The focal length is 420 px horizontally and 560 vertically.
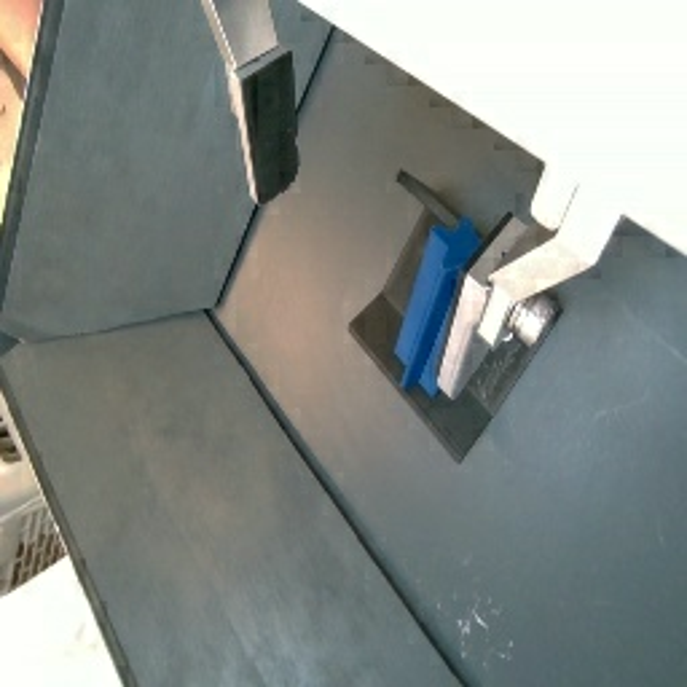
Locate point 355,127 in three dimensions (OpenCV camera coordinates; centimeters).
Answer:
(1.8, -14.6, 37.5)

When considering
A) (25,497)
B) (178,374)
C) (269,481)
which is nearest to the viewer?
(269,481)

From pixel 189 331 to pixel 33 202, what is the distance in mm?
176

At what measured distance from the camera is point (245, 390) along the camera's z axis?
0.444 m

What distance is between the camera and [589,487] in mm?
295

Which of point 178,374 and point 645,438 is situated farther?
point 178,374

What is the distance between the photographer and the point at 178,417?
0.432 meters

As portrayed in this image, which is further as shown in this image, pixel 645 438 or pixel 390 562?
pixel 390 562

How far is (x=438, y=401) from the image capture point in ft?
1.059

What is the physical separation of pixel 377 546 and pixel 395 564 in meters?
0.021

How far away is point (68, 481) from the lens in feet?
1.339

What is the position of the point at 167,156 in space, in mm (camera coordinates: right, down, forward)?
(-164, -137, 407)

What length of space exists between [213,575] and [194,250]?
0.803 feet

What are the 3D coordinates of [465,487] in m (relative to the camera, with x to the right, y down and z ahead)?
(0.106, 0.088, 0.341)

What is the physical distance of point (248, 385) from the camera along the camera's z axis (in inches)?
17.61

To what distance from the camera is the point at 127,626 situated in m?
0.360

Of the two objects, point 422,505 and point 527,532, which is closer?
point 527,532

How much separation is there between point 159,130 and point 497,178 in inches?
12.11

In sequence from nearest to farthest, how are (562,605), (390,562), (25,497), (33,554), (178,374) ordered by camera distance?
(562,605) → (390,562) → (178,374) → (25,497) → (33,554)

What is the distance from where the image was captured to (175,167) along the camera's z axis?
1.349ft

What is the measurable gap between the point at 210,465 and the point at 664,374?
1.227 ft

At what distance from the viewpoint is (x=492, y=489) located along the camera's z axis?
33.0 cm

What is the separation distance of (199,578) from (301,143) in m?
0.318
